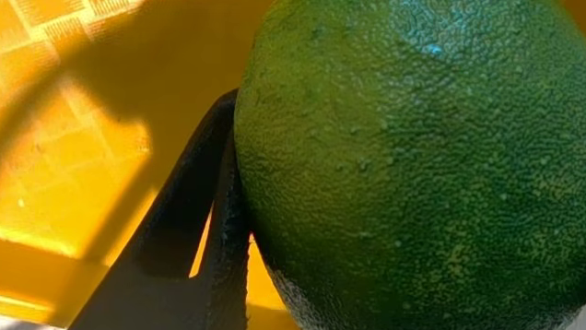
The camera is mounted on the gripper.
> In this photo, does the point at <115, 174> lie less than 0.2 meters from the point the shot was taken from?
Yes
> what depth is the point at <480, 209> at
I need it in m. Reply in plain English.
Depth: 0.073 meters.
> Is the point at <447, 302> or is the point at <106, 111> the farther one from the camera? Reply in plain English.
The point at <106, 111> is deeper.
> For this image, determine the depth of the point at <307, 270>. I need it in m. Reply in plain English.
Roughly 0.085 meters from the viewpoint.
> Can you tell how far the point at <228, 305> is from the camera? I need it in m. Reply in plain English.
It's 0.088 meters away.
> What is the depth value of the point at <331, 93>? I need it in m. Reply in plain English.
Depth: 0.075 meters.
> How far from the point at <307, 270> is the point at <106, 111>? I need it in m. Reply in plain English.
My estimate is 0.071 meters.
